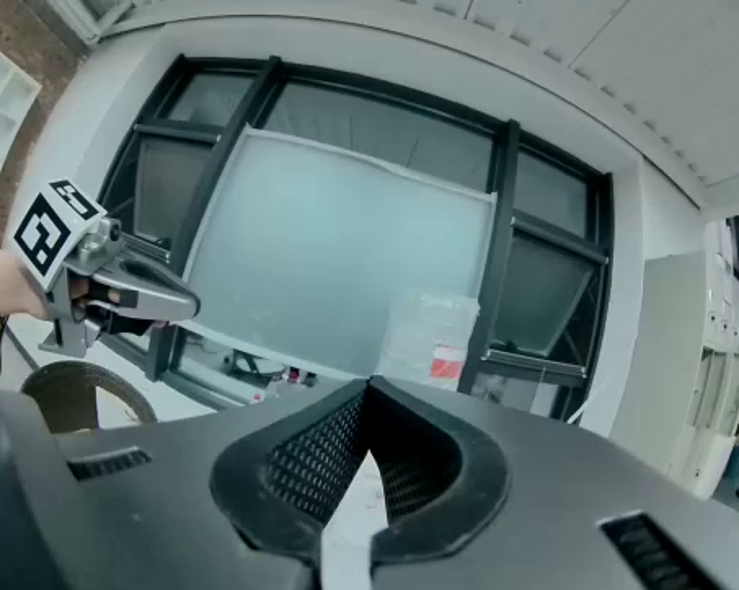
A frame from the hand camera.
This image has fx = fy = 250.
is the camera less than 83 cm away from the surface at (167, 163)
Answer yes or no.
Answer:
no
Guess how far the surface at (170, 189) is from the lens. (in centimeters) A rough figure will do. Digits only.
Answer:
122
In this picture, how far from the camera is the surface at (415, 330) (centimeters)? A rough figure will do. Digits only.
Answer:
74
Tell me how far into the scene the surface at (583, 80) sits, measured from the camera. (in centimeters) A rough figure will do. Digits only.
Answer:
85
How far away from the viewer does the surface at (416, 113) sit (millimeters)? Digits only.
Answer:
1314
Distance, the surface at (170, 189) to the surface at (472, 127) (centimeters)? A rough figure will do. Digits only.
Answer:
201
